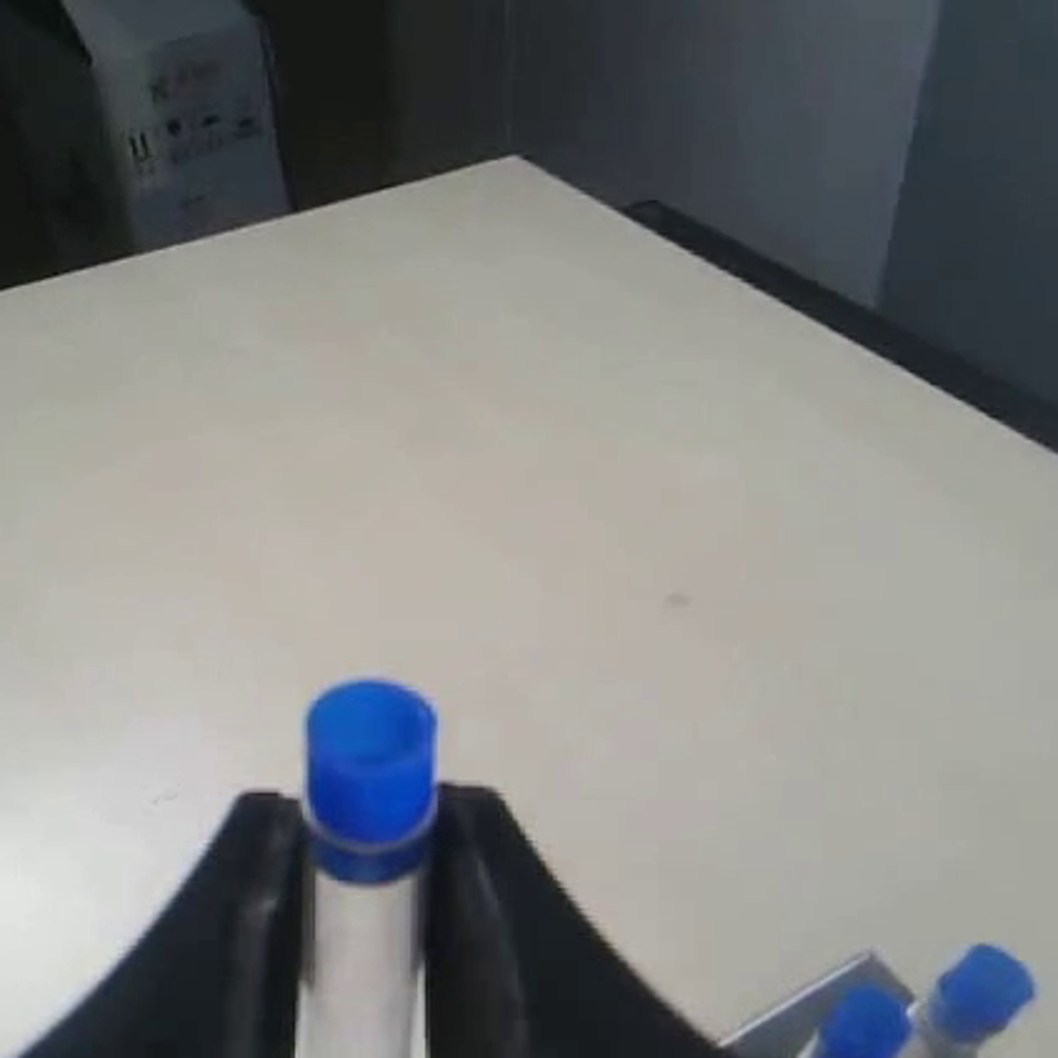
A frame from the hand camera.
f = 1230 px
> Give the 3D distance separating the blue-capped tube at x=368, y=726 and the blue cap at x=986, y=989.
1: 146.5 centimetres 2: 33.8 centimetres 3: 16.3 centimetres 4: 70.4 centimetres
3
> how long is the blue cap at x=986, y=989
1.8 centimetres
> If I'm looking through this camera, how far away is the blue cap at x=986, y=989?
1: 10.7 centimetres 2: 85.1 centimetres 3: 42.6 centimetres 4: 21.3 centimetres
4
